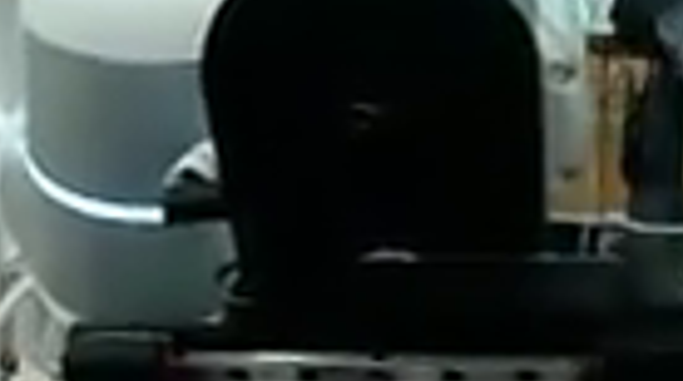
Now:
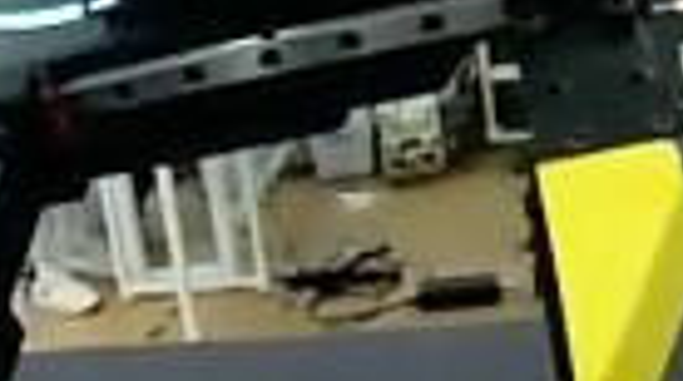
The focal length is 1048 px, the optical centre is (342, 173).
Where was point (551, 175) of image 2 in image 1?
out of view
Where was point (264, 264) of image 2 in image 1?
out of view
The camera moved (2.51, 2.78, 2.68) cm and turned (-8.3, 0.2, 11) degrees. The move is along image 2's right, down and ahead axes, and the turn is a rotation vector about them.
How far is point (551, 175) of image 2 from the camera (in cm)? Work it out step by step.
Match in image 1: out of view, so can't triangulate
Depth by eye ≈ 12.8 cm
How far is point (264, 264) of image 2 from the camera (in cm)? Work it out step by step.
Match in image 1: out of view, so can't triangulate
Depth by eye ≈ 307.3 cm
